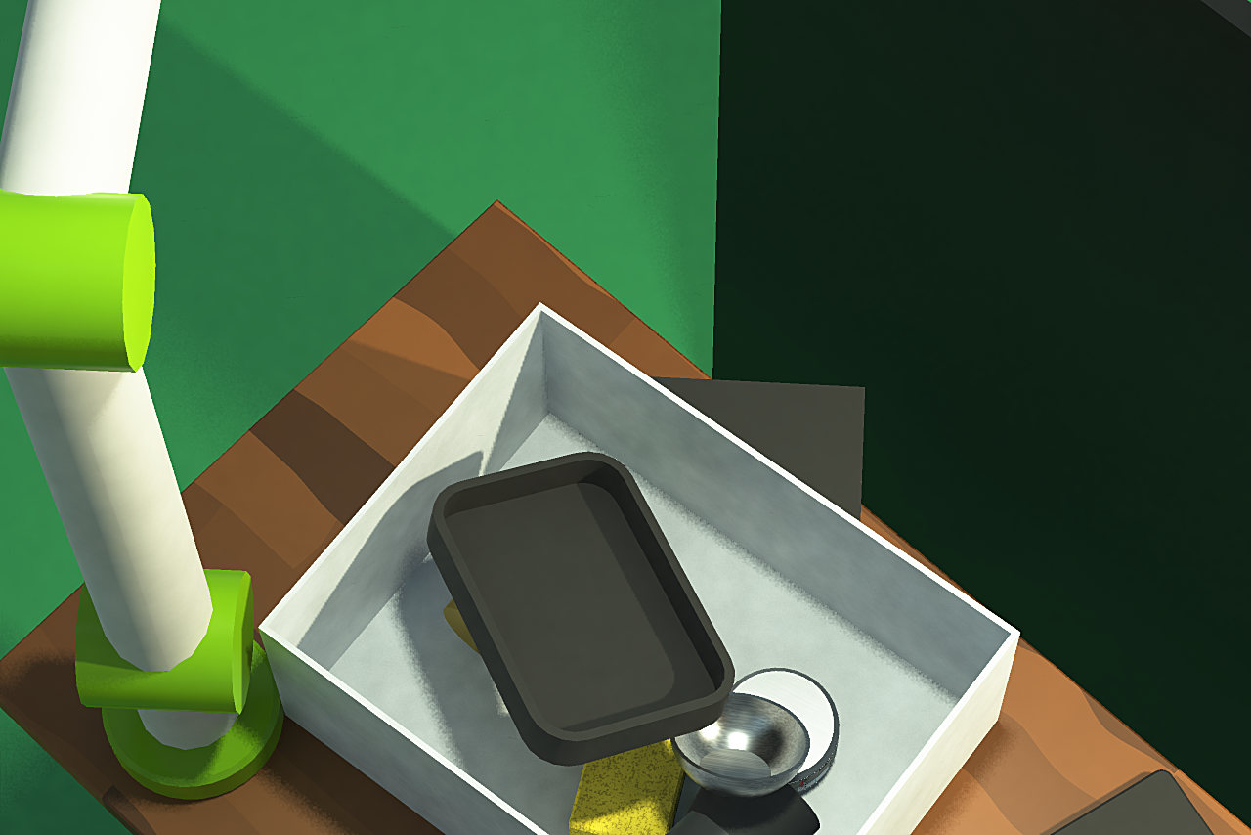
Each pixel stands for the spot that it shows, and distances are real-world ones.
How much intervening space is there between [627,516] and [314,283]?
4.136ft

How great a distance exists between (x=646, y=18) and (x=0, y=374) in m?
0.795

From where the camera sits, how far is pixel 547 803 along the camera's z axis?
230.7 cm

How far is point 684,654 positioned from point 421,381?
341mm

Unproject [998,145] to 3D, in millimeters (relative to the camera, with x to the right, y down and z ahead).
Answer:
(275, -201, 2455)

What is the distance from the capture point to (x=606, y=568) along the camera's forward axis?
2.265 metres

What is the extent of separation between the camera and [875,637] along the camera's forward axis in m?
2.352

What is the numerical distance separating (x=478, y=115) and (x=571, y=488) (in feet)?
4.357

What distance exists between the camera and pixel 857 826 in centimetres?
229.7

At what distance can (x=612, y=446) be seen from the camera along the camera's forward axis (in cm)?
240.1

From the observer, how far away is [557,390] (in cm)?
238.5

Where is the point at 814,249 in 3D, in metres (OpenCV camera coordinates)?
(0.162, -0.143, 2.845)

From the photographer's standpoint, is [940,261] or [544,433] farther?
[940,261]

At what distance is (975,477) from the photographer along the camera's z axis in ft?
9.657

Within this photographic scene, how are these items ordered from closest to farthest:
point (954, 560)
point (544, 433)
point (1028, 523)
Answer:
point (544, 433), point (1028, 523), point (954, 560)

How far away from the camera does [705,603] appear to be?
93.22 inches

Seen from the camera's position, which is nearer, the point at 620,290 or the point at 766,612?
the point at 766,612
